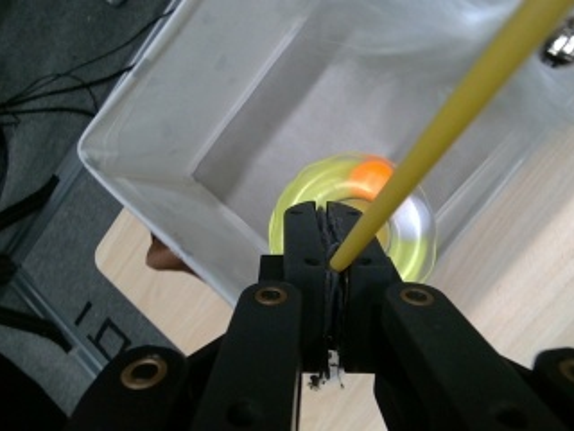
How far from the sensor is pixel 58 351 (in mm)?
1313

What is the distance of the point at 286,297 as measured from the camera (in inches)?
2.95

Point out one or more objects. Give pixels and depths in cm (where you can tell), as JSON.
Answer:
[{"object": "bin", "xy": [176, 115], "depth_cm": 40.3}, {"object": "blurred disc", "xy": [408, 243]}]

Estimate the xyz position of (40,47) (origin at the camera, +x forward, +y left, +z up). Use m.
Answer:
(1.369, 0.874, 0.595)

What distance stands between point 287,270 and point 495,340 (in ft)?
1.345

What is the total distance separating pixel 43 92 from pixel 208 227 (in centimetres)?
131.7

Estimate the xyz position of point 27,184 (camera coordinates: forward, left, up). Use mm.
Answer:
(1364, 914, 111)

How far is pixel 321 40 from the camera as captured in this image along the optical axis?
1.505ft

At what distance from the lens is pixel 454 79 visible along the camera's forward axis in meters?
0.420

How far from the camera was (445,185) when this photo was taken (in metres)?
0.423

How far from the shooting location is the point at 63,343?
1.296 metres

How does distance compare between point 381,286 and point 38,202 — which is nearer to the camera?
point 381,286

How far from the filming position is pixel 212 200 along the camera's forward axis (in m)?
0.488

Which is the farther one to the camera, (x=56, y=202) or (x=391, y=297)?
(x=56, y=202)

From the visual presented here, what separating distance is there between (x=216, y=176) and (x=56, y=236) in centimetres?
109.6

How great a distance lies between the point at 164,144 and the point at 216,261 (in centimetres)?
16.3

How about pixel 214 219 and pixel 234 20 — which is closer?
pixel 234 20

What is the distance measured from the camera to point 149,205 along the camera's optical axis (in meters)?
0.334
